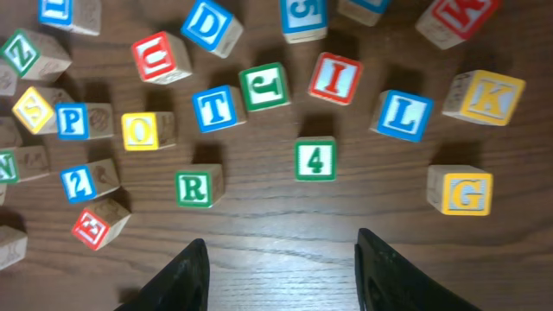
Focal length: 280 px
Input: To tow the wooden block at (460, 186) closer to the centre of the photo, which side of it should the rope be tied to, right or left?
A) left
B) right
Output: A
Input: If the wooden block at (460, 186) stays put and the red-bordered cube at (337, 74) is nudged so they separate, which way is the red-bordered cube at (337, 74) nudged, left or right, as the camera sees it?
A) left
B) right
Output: A
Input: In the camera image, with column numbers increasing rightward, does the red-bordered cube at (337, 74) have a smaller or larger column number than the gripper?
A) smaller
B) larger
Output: B
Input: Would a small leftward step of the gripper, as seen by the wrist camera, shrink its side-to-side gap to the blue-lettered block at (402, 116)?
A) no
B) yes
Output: A
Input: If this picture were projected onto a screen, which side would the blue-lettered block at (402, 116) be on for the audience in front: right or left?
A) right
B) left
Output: A
